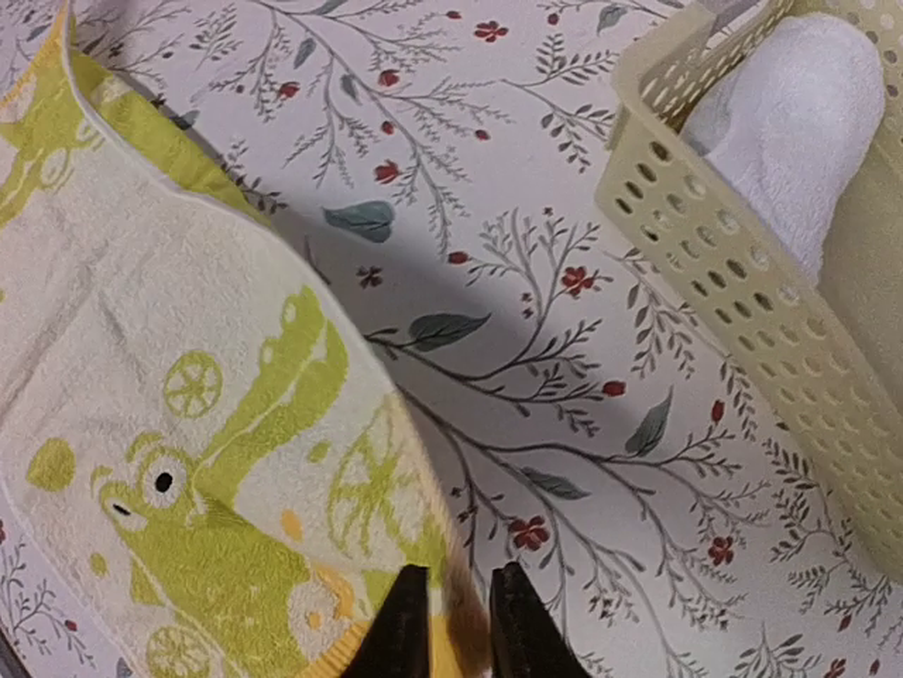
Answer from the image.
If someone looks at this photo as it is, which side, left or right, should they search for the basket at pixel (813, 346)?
right

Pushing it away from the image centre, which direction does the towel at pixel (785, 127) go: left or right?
right

